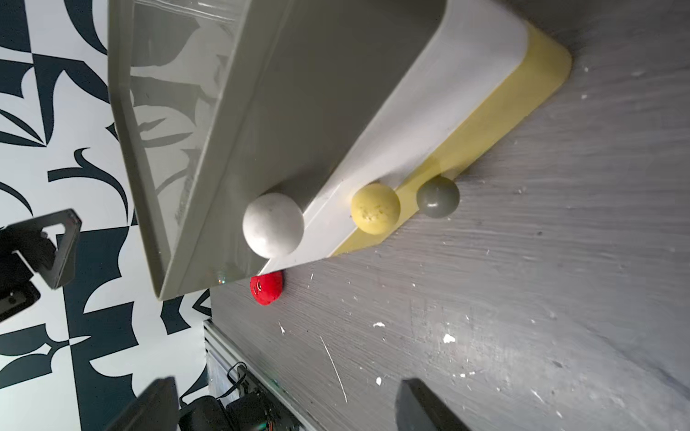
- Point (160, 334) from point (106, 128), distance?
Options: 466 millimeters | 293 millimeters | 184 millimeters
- 466 millimeters
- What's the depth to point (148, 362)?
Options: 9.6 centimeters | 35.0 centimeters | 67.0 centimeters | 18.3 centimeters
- 67.0 centimeters
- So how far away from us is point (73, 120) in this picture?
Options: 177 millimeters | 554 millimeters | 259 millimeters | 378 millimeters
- 554 millimeters
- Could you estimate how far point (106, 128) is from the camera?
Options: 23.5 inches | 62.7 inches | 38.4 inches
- 23.5 inches
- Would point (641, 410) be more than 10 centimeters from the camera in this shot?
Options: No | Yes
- Yes
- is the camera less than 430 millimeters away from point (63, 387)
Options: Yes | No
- No
